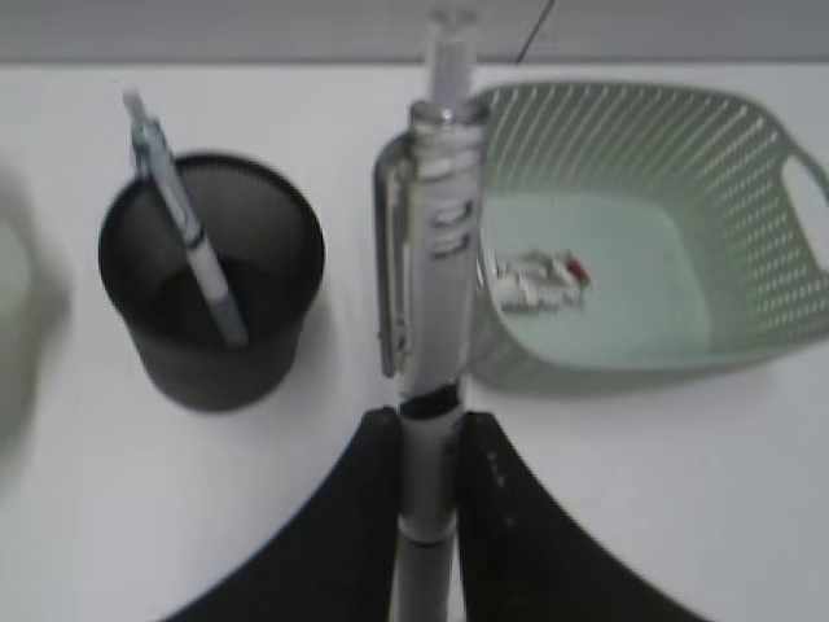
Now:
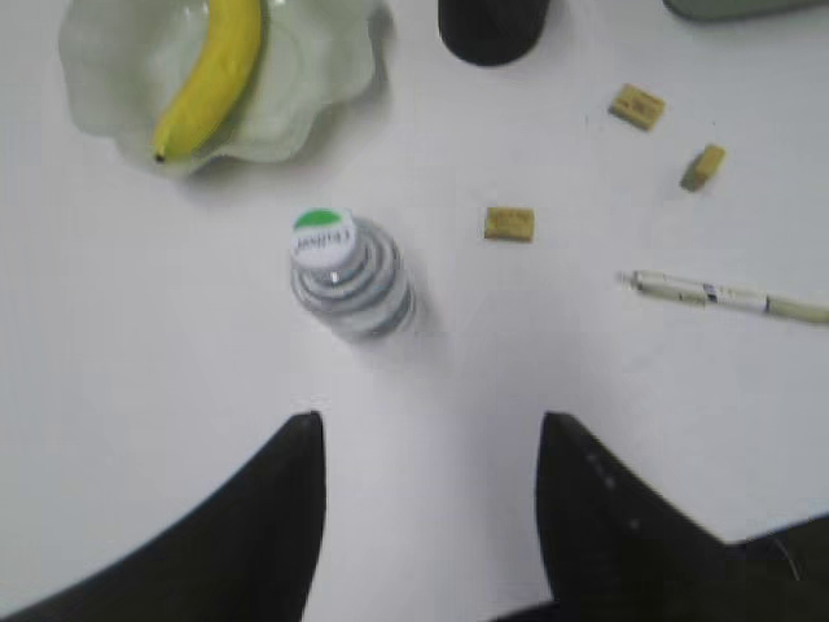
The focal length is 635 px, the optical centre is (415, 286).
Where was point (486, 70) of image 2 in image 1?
[198, 406]
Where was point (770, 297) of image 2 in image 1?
out of view
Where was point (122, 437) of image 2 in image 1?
out of view
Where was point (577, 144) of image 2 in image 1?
hidden
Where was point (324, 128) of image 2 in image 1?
out of view
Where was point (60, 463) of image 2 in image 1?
out of view
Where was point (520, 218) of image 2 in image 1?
out of view
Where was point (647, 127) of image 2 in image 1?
hidden
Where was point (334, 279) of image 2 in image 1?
out of view
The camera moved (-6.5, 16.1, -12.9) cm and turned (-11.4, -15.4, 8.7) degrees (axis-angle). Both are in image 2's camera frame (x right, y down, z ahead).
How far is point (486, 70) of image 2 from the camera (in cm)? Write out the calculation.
Match in image 1: (198, 406)
Lens distortion: small
With the camera's turn undone = (198, 406) rotated by (11.4, 15.4, -8.7) degrees = (389, 292)
Disparity in y = 292 - 70 = 222 px
Pixels from centre = 292 - 286 = 6 px
Depth = (focal length * move down - pixels from centre * move ahead) / disparity = (635 * 16.1 - 6 * (-12.9)) / 222 = (10223.5 - (-77.4)) / 222 = 10300.9 / 222 = 46.4 cm
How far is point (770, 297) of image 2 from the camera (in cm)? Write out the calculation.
Match in image 1: out of view, so can't triangulate
Estimated depth ~ 42.0 cm
